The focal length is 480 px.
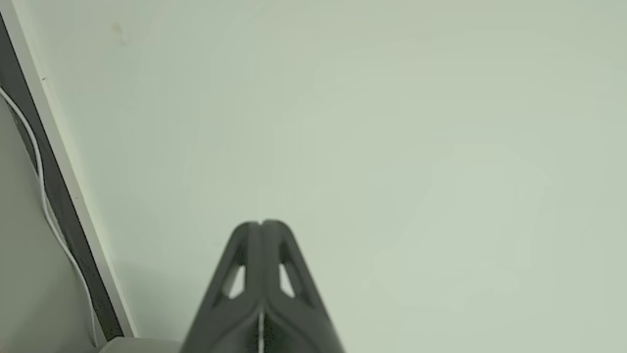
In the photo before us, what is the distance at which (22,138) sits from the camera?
2.094 ft

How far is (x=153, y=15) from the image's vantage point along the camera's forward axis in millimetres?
556

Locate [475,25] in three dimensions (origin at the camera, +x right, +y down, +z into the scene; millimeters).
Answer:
(175, -165, 565)

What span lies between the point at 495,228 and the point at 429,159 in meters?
0.156

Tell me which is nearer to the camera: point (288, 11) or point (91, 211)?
point (288, 11)

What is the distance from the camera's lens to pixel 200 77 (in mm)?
601

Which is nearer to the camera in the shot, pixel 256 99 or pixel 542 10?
pixel 542 10

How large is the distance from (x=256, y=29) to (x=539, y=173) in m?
0.410

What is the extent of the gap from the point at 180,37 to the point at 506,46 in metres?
0.374

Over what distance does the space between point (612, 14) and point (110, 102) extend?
1.948ft

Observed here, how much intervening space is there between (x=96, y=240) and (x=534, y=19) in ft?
2.224

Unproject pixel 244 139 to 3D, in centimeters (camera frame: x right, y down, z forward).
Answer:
(-9.5, -5.0, 65.2)

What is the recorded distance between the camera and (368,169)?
2.222 ft

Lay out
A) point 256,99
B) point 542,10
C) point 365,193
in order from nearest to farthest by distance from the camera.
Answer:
point 542,10, point 256,99, point 365,193

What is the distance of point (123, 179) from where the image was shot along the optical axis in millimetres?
690

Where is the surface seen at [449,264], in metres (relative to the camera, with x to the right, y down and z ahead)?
(0.206, 0.137, 0.763)

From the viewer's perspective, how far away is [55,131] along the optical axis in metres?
0.636

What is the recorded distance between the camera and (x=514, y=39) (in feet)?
1.879

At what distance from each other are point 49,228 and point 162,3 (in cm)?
39.9

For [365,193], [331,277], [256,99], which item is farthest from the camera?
[331,277]

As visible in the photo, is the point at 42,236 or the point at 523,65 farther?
the point at 42,236

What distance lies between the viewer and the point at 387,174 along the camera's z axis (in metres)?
0.680

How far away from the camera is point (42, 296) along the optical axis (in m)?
0.666
